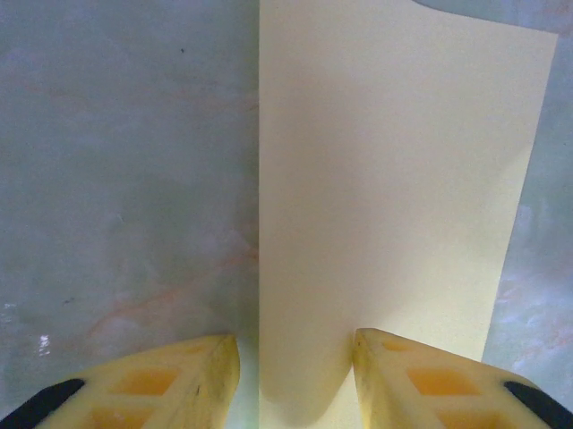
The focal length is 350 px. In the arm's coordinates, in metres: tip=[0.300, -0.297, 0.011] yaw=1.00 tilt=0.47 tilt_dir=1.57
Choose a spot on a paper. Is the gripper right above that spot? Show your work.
Paper: pixel (400, 106)
Spot straight below the gripper: (290, 324)
Gap right in the picture ≈ 0.028 m
Gap up in the picture ≈ 0.057 m
Picture right, in the arm's axes = (cos(yaw), sin(yaw)) = (cos(1.00), sin(1.00)) = (0.540, 0.841)
Picture up, in the arm's axes = (-sin(yaw), cos(yaw)) = (-0.841, 0.540)
Move = gap right × picture right + gap up × picture up = 0.028 × (0.540, 0.841) + 0.057 × (-0.841, 0.540) = (-0.033, 0.054) m
Target = tip + move = (0.300, -0.297) + (-0.033, 0.054) = (0.267, -0.243) m
Length of the move = √((-0.033)² + 0.054²) = 0.063 m
Lined up (within 0.02 m)? 0.063 ≥ 0.02, so no
